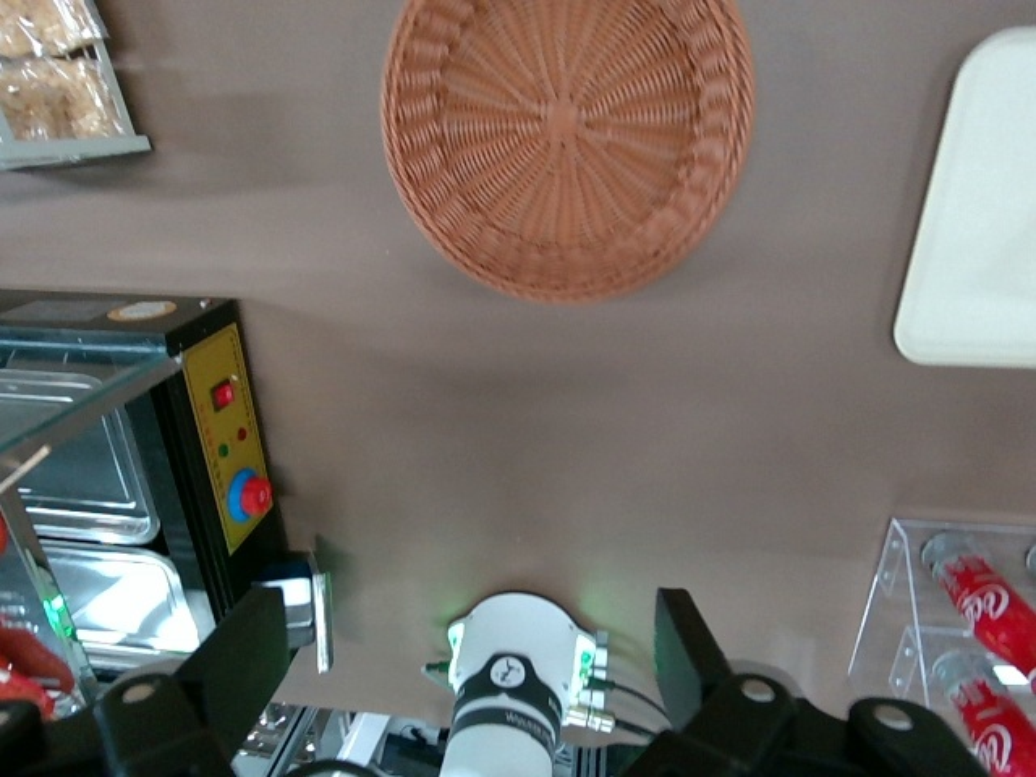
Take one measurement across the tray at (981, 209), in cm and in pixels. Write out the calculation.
Actual span ≈ 25.7 cm
Edges: (963, 62), (963, 366)
Span in the image = 366 - 62 = 304 px
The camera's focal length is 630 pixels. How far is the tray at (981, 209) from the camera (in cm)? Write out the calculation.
Depth = focal length · actual span / span in the image = 630 · 25.7 / 304 = 53.3 cm
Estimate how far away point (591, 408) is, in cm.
65.3
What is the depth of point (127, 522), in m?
0.672
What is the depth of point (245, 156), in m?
0.591
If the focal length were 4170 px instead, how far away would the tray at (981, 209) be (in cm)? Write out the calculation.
Depth = focal length · actual span / span in the image = 4170 · 25.7 / 304 = 352.5 cm
